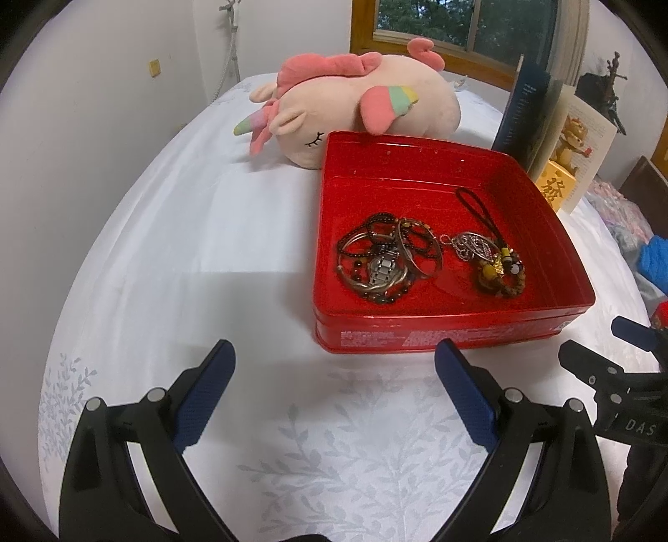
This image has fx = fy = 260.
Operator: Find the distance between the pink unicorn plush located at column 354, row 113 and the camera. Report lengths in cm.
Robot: 25.1
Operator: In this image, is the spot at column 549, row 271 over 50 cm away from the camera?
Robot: no
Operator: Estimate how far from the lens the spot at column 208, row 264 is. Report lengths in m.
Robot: 0.239
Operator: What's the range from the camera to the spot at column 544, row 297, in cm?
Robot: 21.3
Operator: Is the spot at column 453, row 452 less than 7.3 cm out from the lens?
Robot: no
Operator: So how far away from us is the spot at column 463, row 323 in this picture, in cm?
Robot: 14.3
